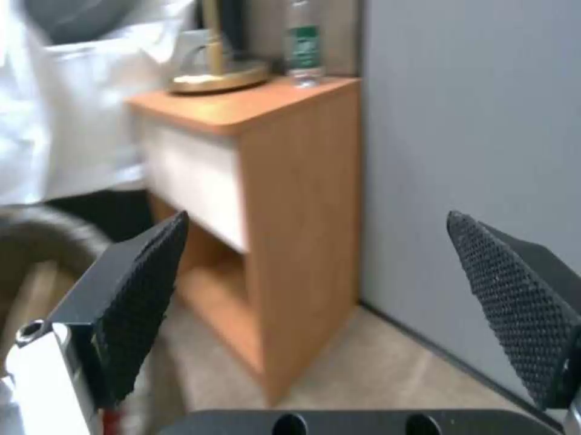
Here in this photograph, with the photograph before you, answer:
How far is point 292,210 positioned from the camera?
506 millimetres

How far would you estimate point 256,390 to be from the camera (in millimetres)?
606

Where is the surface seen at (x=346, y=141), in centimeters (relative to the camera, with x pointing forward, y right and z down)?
(58.6, 10.7, -11.0)

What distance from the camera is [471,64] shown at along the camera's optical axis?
0.433 meters

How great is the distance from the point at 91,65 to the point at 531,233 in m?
0.817

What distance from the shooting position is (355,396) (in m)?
0.582

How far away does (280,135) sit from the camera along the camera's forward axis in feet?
1.491

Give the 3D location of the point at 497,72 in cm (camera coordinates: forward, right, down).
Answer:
(41.4, 28.9, -15.1)

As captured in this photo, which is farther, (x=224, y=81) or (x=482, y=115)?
(x=224, y=81)

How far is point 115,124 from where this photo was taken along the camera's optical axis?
0.629 m

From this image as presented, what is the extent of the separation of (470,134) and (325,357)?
435 millimetres

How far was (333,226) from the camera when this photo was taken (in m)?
0.607

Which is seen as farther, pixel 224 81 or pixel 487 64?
pixel 224 81

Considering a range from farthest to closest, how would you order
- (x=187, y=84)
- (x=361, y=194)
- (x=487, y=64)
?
(x=361, y=194), (x=187, y=84), (x=487, y=64)

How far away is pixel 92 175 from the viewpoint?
611 mm

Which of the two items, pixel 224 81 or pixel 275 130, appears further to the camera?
pixel 224 81

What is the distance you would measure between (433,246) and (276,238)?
309 millimetres

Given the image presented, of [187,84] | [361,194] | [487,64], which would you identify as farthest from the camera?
[361,194]

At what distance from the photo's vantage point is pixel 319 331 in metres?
0.638

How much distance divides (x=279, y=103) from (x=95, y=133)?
41.6cm

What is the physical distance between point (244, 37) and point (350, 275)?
536 mm

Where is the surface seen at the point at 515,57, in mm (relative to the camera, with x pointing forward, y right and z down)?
(395, 300, -159)

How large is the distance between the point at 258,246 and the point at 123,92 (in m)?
0.424
